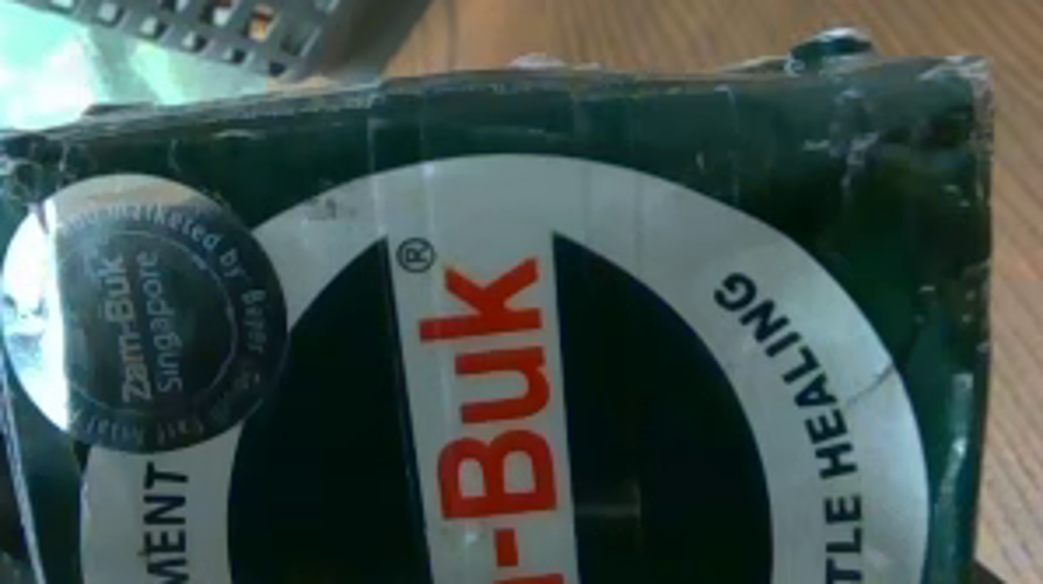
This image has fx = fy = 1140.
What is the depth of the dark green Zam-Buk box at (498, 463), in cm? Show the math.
Actual size: about 5.7 cm
Opposite edges: (17, 473), (979, 454)
Size in pixels = sqrt((979 - 17)^2 + (473 - 454)^2) = 962 px
Distance from the camera = focal length * actual size / size in pixels = 1140 * 5.7 / 962 = 6.8 cm
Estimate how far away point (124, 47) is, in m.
0.95
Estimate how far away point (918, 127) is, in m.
0.06
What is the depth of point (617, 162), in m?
0.06
